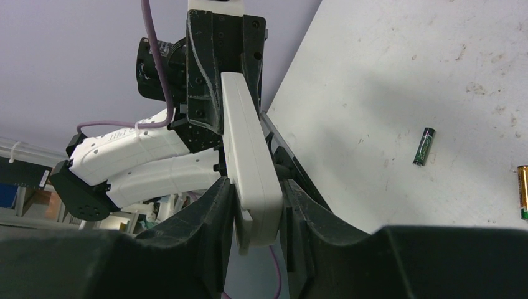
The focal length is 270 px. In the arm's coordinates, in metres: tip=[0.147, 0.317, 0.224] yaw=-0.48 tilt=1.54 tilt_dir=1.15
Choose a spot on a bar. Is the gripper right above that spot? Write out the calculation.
Bar: pixel (246, 149)
Where the gripper would land: (476, 240)
Offset right in the picture ~ 0.006 m, ignoring height (the point only appears left of the landing spot because of the viewpoint)
Offset up in the picture ~ 0.014 m
Picture right, in the arm's axes = (cos(yaw), sin(yaw)) = (cos(-0.48), sin(-0.48)) = (0.887, -0.462)
Picture up, in the arm's axes = (-sin(yaw), cos(yaw)) = (0.462, 0.887)
Move = offset right * picture right + offset up * picture up = 0.006 * (0.887, -0.462) + 0.014 * (0.462, 0.887) = (0.012, 0.010) m
Goal = tip + move = (0.147, 0.317) + (0.012, 0.010) = (0.159, 0.327) m
Length of the move = sqrt(0.012**2 + 0.010**2) = 0.016 m
Lined up (within 0.02 m)? 0.016 < 0.02, so yes
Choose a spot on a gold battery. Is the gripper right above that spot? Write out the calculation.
Gold battery: pixel (523, 192)
Where the gripper would land: (476, 240)
Offset right in the picture ~ 0.049 m
Offset up in the picture ~ 0.023 m
Picture right, in the arm's axes = (cos(yaw), sin(yaw)) = (cos(-0.48), sin(-0.48)) = (0.887, -0.462)
Picture up, in the arm's axes = (-sin(yaw), cos(yaw)) = (0.462, 0.887)
Move = offset right * picture right + offset up * picture up = 0.049 * (0.887, -0.462) + 0.023 * (0.462, 0.887) = (0.054, -0.002) m
Goal = tip + move = (0.147, 0.317) + (0.054, -0.002) = (0.201, 0.315) m
Length of the move = sqrt(0.054**2 + (-0.002)**2) = 0.054 m
Lined up (within 0.02 m)? 0.054 >= 0.02, so no
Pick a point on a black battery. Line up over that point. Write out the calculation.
Black battery: pixel (424, 146)
Where the gripper would land: (476, 240)
Offset right in the picture ~ -0.006 m
Offset up in the picture ~ 0.104 m
Picture right, in the arm's axes = (cos(yaw), sin(yaw)) = (cos(-0.48), sin(-0.48)) = (0.887, -0.462)
Picture up, in the arm's axes = (-sin(yaw), cos(yaw)) = (0.462, 0.887)
Move = offset right * picture right + offset up * picture up = -0.006 * (0.887, -0.462) + 0.104 * (0.462, 0.887) = (0.043, 0.095) m
Goal = tip + move = (0.147, 0.317) + (0.043, 0.095) = (0.190, 0.412) m
Length of the move = sqrt(0.043**2 + 0.095**2) = 0.104 m
Lined up before moving (within 0.02 m)? 0.104 >= 0.02, so no
